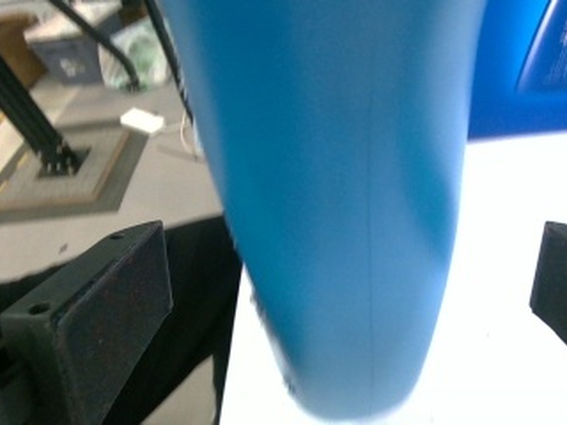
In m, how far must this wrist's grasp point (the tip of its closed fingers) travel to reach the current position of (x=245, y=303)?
0.18

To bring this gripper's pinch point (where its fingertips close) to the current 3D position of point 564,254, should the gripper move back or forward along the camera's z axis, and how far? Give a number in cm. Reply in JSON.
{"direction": "back", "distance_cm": 3.2}

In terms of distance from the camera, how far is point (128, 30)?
1924 mm

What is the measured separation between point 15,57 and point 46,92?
22.2cm

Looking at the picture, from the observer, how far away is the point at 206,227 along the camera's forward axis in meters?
0.49

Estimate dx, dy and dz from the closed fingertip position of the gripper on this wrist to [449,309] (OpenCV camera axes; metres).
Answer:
(0.092, 0.058, 0.135)

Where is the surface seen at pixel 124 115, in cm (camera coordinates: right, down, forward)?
(-72.2, -44.3, 181.8)

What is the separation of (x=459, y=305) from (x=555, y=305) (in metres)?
0.18

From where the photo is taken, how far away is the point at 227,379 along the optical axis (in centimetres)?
24.5

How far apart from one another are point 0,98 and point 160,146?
20.33 inches

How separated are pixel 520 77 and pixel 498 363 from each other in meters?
0.23

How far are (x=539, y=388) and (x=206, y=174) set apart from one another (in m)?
1.32

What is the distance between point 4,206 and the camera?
1.51 meters

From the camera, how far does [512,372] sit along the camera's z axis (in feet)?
0.70

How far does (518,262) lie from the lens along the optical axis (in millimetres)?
259

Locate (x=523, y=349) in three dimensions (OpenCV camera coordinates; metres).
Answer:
(0.144, 0.083, 0.220)

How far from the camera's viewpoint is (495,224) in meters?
0.28

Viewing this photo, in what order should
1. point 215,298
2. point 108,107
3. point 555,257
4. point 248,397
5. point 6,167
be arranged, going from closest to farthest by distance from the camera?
point 555,257 < point 248,397 < point 215,298 < point 6,167 < point 108,107

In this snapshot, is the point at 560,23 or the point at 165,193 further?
the point at 165,193

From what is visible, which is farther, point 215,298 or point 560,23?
point 215,298

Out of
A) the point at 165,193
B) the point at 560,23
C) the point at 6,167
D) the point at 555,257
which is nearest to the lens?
the point at 555,257

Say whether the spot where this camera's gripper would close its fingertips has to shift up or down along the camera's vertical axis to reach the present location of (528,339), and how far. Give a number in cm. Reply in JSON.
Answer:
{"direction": "down", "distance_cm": 7.1}

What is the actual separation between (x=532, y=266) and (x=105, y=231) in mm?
1313

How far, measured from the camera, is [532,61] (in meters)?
0.29

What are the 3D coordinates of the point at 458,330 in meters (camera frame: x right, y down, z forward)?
(0.111, 0.075, 0.236)

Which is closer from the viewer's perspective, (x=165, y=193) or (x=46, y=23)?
(x=165, y=193)

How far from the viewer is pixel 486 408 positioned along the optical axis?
0.20 metres
